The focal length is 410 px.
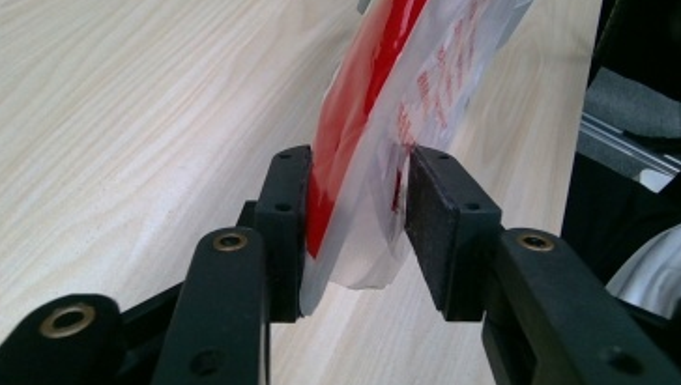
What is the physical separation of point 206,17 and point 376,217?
289 millimetres

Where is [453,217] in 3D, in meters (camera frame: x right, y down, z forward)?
(0.022, 0.005, 0.079)

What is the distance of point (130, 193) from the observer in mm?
233

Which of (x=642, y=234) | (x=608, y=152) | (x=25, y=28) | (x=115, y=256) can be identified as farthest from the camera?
(x=608, y=152)

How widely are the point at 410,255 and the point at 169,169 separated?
15.7 centimetres

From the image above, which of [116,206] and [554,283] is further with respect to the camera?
[116,206]

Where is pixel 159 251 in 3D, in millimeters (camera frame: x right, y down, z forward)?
(-99, 32, 221)

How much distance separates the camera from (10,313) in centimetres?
19.2

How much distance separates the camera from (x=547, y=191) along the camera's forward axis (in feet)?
0.981

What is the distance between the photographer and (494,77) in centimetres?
35.1

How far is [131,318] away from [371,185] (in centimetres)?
5.5

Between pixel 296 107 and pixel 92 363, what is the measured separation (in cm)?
25.4

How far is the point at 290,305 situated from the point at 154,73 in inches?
9.97

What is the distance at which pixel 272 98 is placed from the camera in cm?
29.0

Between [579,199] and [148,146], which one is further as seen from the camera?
[579,199]

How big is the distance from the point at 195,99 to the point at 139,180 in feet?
0.231

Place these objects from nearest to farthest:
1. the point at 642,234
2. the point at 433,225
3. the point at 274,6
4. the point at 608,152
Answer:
the point at 433,225 < the point at 274,6 < the point at 642,234 < the point at 608,152

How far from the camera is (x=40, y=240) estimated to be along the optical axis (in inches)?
8.29

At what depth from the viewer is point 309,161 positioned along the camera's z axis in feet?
0.340

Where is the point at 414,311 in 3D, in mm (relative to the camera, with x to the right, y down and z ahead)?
(42, 68, 235)

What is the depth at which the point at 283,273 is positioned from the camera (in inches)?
3.24

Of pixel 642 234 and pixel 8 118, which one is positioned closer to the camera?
pixel 8 118

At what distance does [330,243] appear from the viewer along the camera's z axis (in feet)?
0.297
